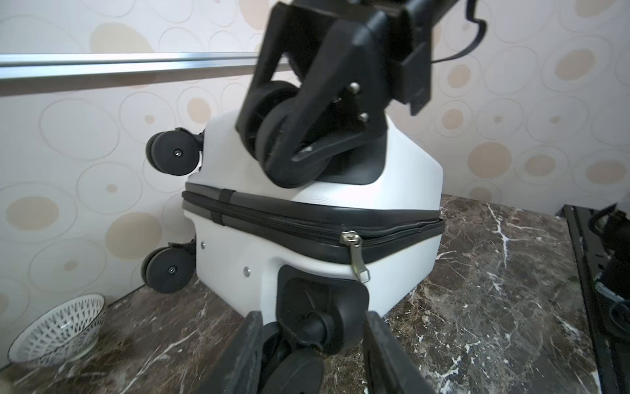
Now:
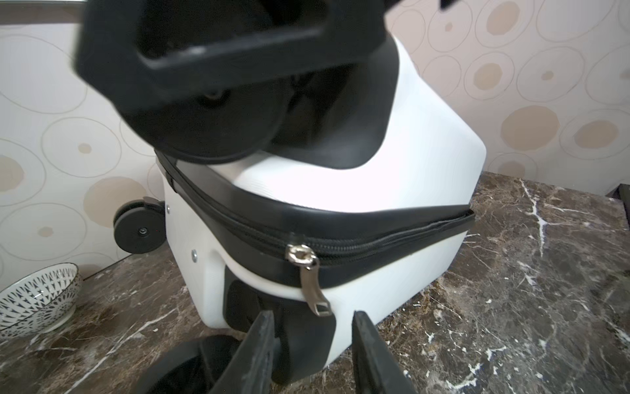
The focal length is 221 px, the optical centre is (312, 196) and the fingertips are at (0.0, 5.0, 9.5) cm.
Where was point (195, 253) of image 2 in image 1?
[248, 269]
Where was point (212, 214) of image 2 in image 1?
[276, 227]
